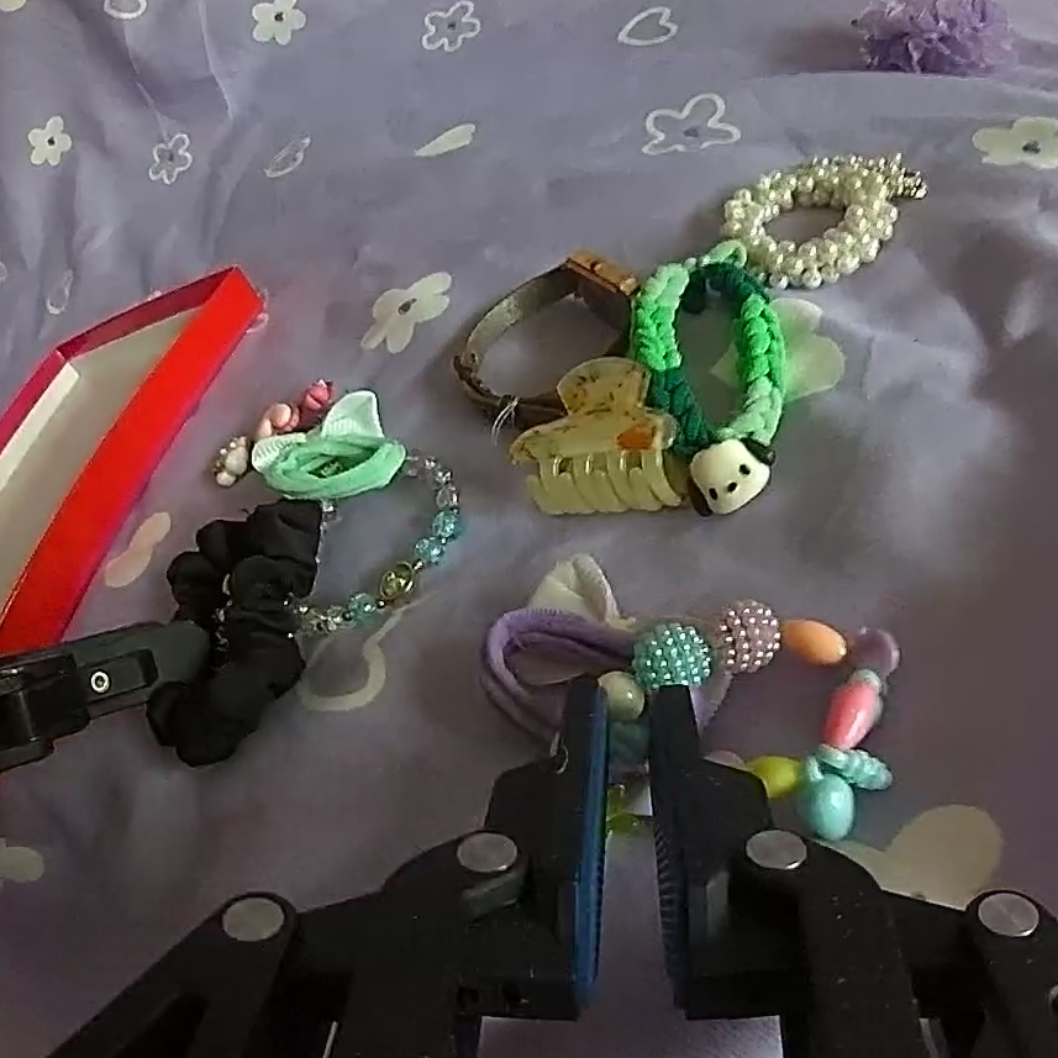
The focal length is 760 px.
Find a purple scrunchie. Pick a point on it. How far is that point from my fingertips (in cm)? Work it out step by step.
Where the fingertips would meet: pixel (625, 717), depth ≈ 12.9 cm
Purple scrunchie: pixel (578, 643), depth ≈ 15.0 cm
Ahead = object depth − fingertip depth = 15.0 − 12.9 = 2.1 cm
Right of the fingertips ≈ -0.9 cm
Down from the fingertips ≈ -0.9 cm
Straight-line distance = √(ahead² + right² + down²) = √(2.1² + (-0.9)² + (-0.9)²) = 2.5 cm
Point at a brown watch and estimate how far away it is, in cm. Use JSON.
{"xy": [605, 287], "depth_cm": 22.3}
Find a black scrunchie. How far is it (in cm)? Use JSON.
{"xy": [248, 572], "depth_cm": 18.1}
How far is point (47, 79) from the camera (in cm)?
42.5
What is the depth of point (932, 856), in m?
0.103
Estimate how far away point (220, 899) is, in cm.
13.5
